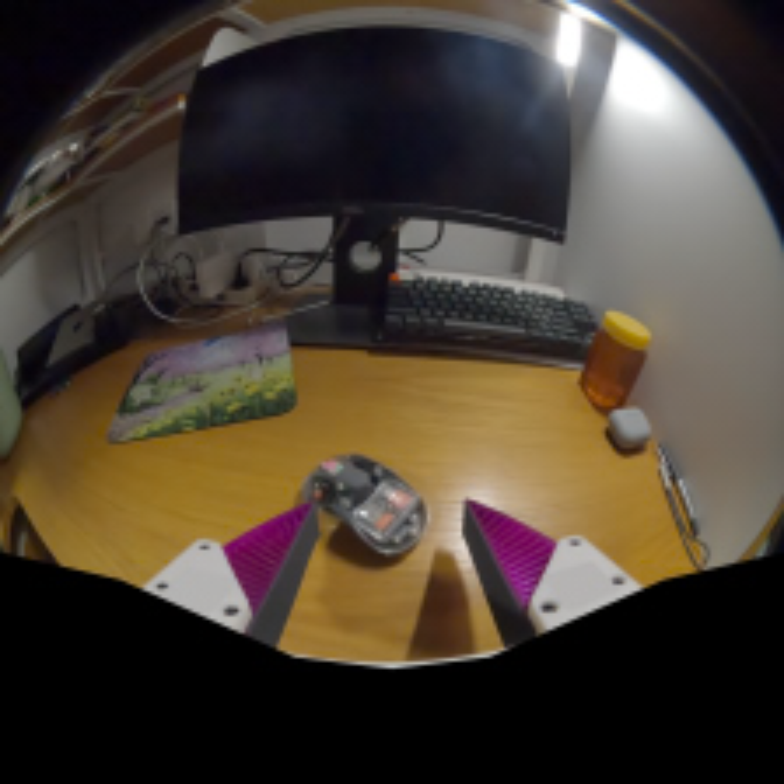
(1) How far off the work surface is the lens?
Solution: approx. 0.215 metres
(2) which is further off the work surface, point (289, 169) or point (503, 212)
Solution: point (289, 169)
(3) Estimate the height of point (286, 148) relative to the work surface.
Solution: approx. 0.279 metres
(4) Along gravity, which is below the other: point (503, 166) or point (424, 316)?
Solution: point (424, 316)
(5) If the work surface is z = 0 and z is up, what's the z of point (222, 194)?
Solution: approx. 0.228 metres
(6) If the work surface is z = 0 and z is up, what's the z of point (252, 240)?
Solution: approx. 0.118 metres
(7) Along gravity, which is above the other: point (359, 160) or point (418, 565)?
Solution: point (359, 160)
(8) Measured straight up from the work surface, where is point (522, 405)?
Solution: approx. 0.000 metres
